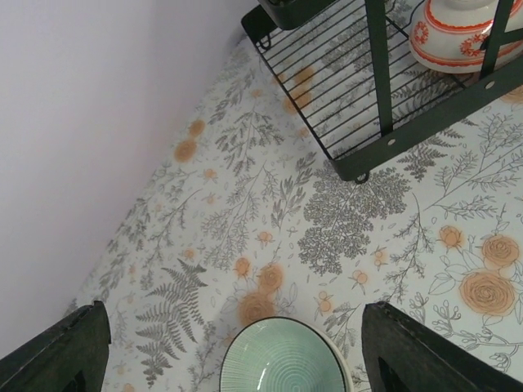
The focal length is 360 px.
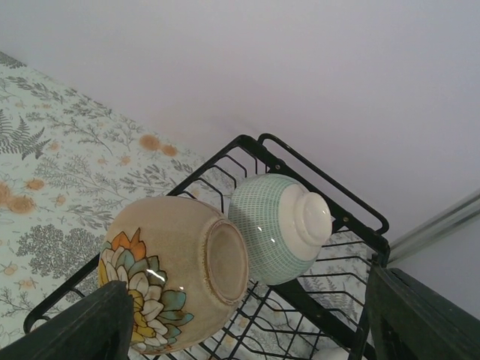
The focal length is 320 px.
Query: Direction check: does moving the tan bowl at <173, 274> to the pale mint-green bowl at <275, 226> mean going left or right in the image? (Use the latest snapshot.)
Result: right
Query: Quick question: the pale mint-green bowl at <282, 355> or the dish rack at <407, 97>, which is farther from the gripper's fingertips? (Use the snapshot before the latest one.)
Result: dish rack
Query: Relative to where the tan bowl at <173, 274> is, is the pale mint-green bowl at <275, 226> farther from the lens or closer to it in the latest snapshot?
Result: farther
